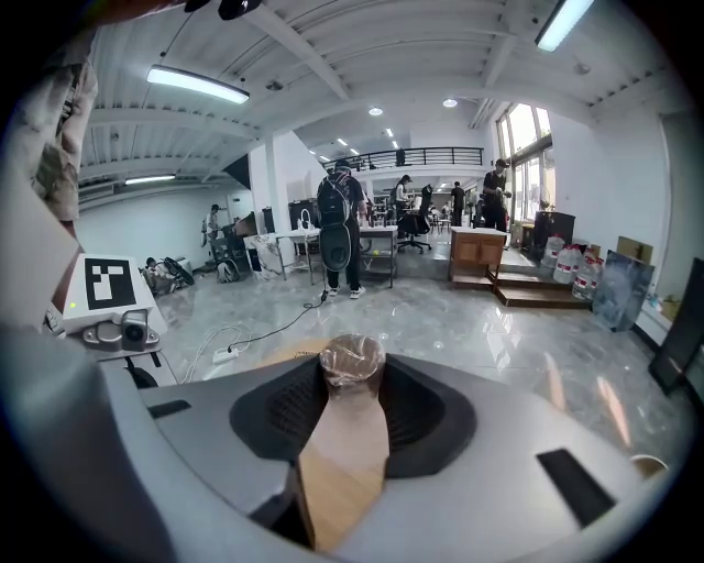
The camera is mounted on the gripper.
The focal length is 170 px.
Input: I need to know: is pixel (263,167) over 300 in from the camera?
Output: no
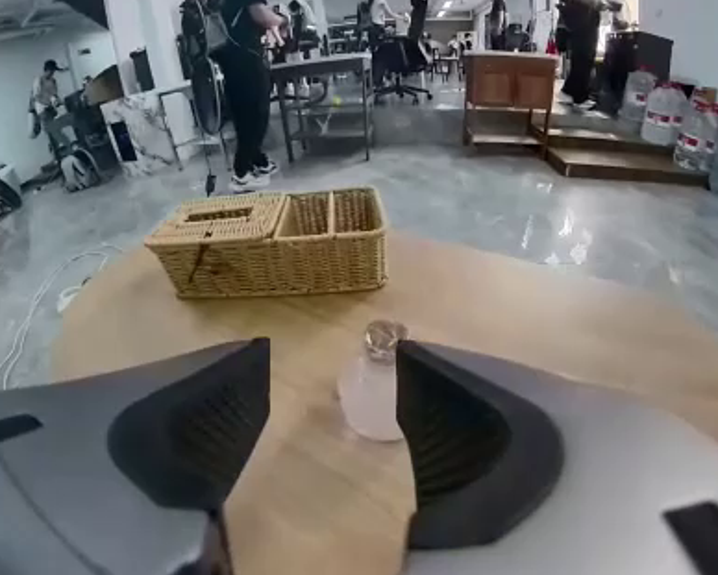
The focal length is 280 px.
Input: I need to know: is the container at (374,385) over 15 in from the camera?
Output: no
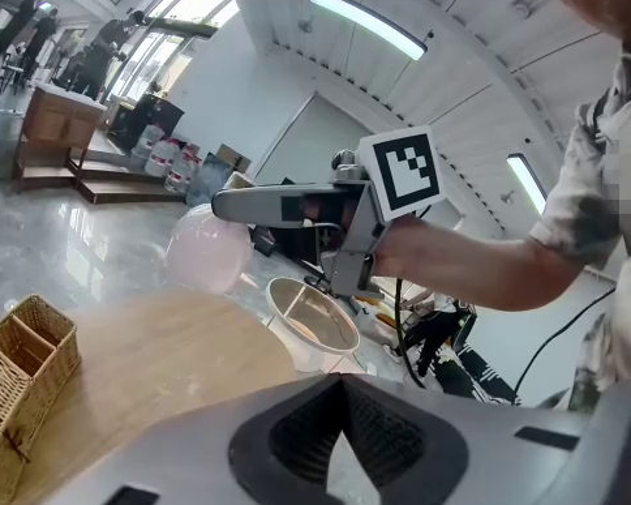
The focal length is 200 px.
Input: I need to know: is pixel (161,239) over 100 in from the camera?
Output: no
